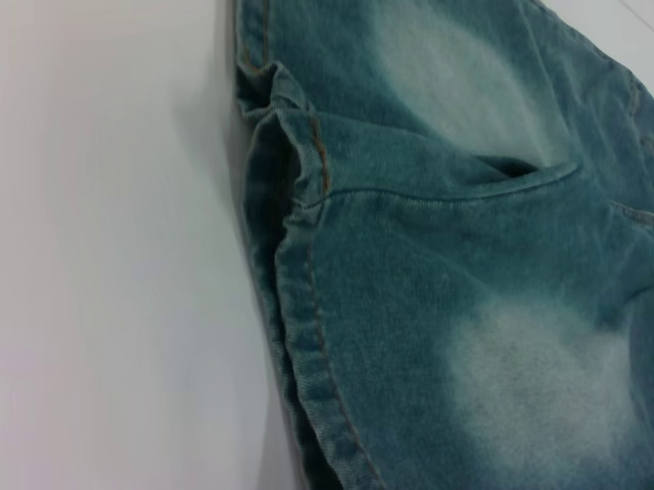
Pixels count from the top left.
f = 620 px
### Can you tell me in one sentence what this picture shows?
A pair of blue-green denim shorts or similar denim garment with faded patches lies on a plain white surface.

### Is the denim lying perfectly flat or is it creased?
It is creased, with a raised fold near the middle.

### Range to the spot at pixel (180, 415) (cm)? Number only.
17.9

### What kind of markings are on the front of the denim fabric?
It has pale, faded patches that stand out against the darker blue-green denim.

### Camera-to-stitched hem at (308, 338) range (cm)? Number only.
21.3

